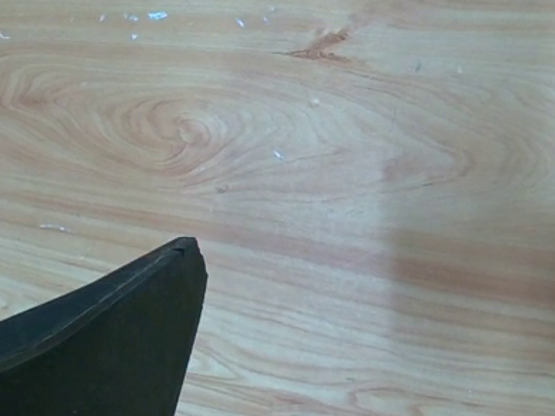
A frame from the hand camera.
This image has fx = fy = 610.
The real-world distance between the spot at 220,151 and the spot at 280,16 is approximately 0.057 metres.
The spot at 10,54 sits 0.290 metres from the camera.
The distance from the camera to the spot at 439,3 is 0.207 metres.
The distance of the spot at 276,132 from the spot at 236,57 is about 0.034 metres.
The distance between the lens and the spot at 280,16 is 0.234 metres.
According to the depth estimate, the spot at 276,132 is 0.237 metres from the camera.
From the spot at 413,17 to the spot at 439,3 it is 0.010 metres.
